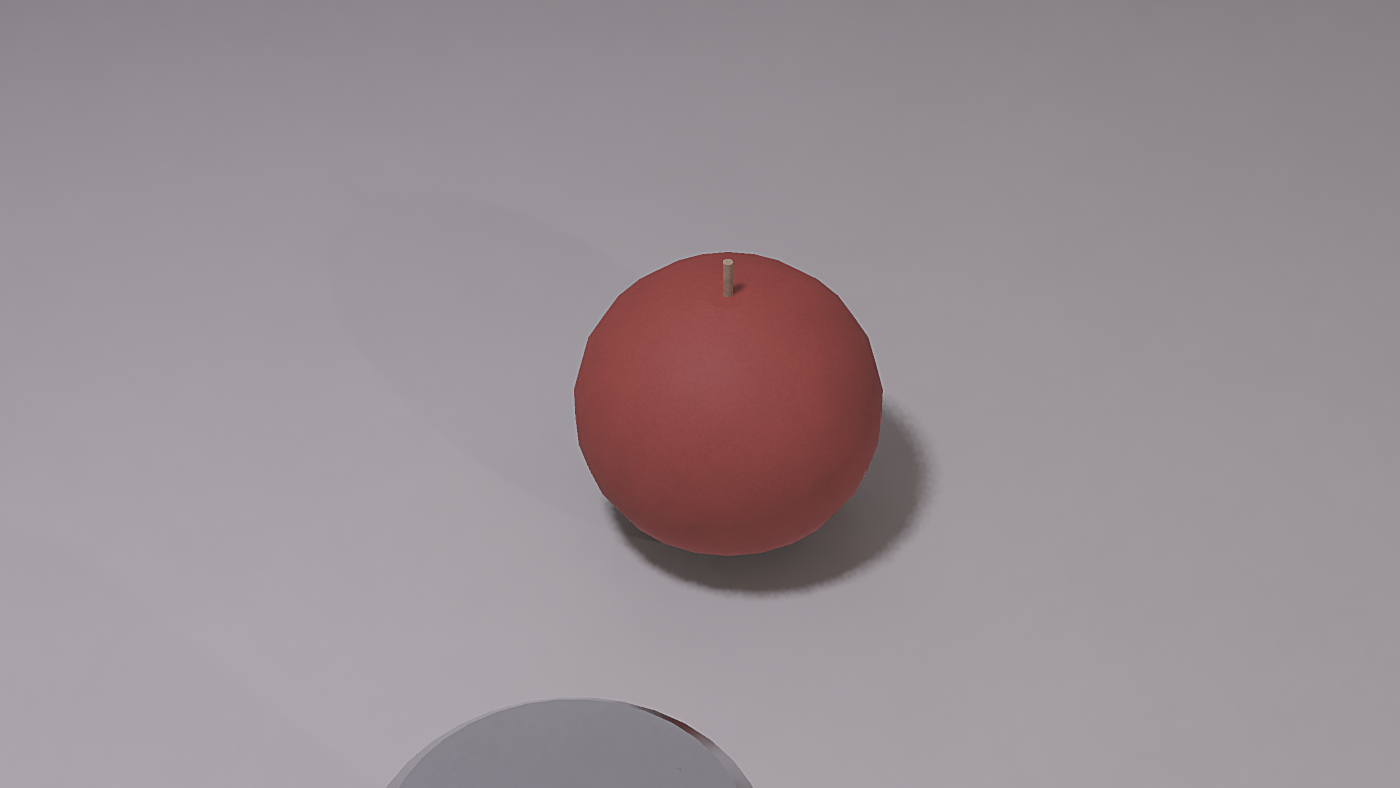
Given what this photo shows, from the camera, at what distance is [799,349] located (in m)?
0.608

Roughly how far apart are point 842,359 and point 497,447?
0.116m

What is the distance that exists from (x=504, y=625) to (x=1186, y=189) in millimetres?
270

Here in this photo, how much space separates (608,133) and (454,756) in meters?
0.366

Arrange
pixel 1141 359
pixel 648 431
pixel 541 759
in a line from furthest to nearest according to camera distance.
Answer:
pixel 1141 359
pixel 648 431
pixel 541 759

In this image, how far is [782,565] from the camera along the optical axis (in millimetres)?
647

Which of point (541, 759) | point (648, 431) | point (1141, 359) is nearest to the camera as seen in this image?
point (541, 759)

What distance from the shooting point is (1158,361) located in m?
0.706

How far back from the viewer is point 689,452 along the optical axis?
603mm

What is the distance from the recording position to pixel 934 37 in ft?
2.725

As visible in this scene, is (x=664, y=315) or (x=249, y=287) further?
(x=249, y=287)

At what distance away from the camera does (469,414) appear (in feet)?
2.270

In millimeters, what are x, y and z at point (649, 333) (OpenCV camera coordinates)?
(-12, -15, 612)

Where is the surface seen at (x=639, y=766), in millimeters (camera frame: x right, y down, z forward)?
(-11, 68, 455)

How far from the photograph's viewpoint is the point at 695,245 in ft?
2.454

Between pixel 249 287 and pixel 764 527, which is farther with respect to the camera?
pixel 249 287

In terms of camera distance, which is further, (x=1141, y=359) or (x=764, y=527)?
(x=1141, y=359)

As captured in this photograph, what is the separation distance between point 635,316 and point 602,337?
0.037 feet

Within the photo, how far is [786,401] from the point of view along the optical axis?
60.3 cm

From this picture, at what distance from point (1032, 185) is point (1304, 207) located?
0.272 feet

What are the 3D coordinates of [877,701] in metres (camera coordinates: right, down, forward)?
(0.044, 0.076, 0.612)

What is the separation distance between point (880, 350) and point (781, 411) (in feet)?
0.375

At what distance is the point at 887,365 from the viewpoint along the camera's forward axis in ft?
2.316
